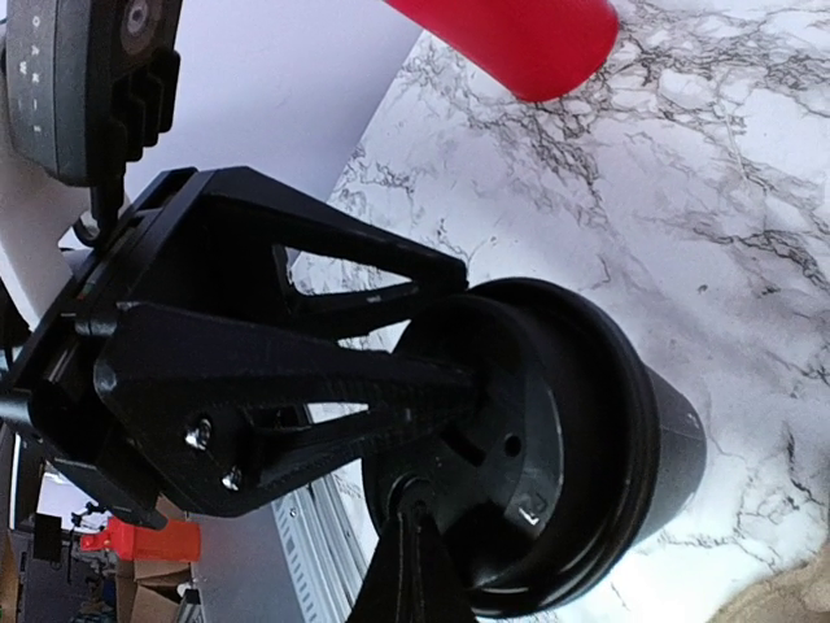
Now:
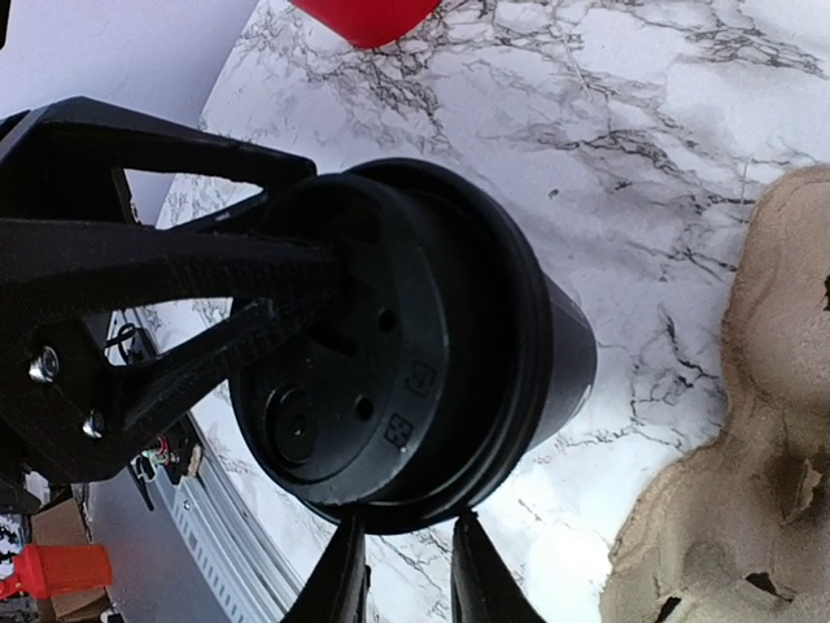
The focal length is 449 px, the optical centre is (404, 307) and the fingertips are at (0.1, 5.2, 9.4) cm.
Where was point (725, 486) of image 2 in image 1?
[802, 616]
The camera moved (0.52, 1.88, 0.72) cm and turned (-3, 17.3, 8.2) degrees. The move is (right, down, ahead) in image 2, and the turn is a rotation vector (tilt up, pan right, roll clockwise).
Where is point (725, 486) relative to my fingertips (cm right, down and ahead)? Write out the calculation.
In image 1: (802, 616)
Lens distortion: too large to triangulate
Depth ≈ 11.2 cm
Right of the camera ≈ 10.5 cm
Down from the camera ≈ 5.8 cm
Offset = (right, down, depth) − fingertips = (10.5, 5.8, 11.2) − (0.1, 5.2, 9.4) = (10.4, 0.6, 1.8) cm
Would closing now pinch that exact spot? no
